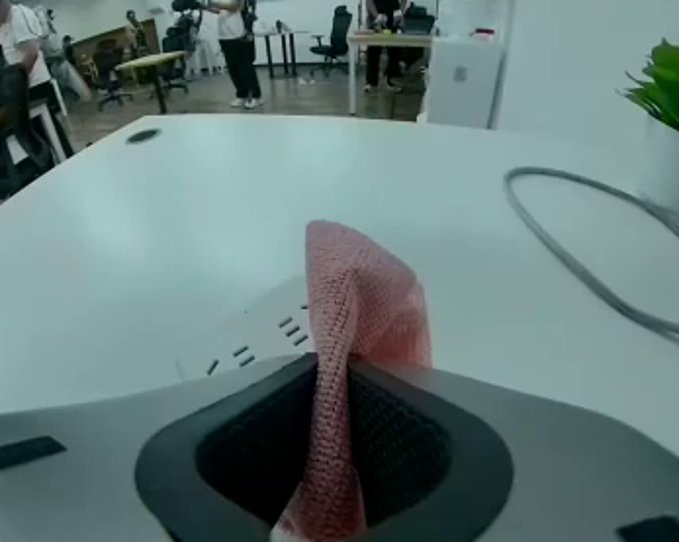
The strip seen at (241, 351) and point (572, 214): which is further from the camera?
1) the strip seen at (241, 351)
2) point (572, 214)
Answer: 2) point (572, 214)
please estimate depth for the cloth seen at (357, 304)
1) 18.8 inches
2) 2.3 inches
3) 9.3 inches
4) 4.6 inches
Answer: 4) 4.6 inches
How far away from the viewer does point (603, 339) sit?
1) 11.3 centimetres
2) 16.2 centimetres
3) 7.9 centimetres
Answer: 2) 16.2 centimetres
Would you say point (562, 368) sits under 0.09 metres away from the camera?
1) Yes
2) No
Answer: 2) No
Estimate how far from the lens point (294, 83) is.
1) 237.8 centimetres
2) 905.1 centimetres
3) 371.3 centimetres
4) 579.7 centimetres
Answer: 3) 371.3 centimetres
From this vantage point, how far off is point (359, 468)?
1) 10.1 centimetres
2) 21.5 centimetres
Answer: 1) 10.1 centimetres
